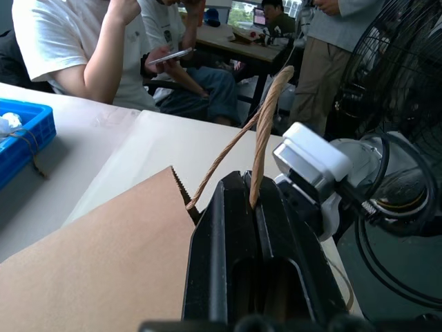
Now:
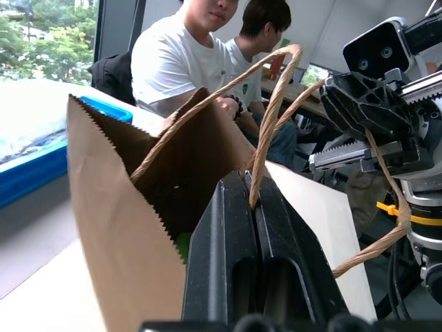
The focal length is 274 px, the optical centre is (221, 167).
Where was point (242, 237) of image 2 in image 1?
on the gripper
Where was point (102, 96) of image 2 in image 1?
[5, 90]
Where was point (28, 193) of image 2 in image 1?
out of view
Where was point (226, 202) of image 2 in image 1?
on the gripper
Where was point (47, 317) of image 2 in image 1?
out of view
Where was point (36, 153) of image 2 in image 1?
out of view
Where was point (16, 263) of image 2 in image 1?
out of view
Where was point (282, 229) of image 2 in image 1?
on the gripper
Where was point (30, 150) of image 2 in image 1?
out of view
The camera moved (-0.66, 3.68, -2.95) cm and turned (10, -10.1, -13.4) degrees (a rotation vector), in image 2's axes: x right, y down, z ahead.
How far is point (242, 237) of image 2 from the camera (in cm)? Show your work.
Match in image 1: it moves with the camera, so can't triangulate
Depth ≈ 6.2 cm
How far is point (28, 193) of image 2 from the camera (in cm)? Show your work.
Match in image 1: out of view, so can't triangulate
Depth ≈ 37.7 cm
